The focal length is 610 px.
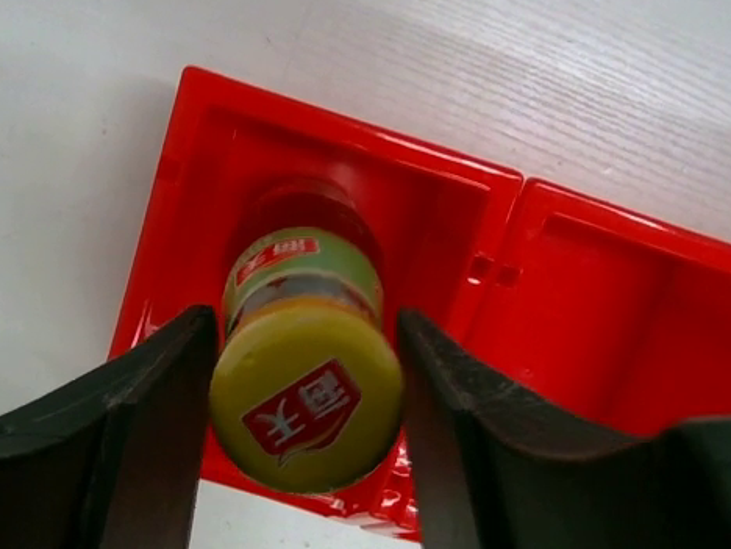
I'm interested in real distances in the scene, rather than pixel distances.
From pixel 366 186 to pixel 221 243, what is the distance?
2.76 inches

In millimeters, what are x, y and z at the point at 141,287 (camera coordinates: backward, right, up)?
(-208, -78, -4)

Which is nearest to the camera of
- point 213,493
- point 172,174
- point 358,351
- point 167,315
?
point 358,351

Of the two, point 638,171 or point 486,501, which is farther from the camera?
point 638,171

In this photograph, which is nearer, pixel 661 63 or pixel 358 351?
pixel 358 351

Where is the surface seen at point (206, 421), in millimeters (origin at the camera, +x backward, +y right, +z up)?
(-129, -34, -31)

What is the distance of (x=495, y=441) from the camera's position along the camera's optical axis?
0.070 meters

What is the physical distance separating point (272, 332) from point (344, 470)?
30mm

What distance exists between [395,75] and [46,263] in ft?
0.600

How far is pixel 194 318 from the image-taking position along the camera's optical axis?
0.131m

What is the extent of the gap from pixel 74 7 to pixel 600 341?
28.2cm

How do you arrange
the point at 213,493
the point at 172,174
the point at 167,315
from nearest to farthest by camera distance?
the point at 172,174
the point at 167,315
the point at 213,493

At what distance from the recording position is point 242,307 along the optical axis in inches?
5.26

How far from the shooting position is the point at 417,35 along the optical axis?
25.9 centimetres

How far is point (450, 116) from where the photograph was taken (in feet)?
0.880

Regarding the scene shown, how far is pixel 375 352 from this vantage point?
0.116 metres

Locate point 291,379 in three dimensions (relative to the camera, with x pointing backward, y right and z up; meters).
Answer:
(-0.115, -0.014, -0.020)

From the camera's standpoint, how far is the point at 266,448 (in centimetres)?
11.7

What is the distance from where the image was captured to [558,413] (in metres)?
0.086

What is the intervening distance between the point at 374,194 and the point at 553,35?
0.102 metres

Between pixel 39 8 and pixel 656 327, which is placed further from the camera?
pixel 656 327

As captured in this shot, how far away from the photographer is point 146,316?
21.8cm

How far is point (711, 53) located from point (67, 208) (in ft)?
0.961
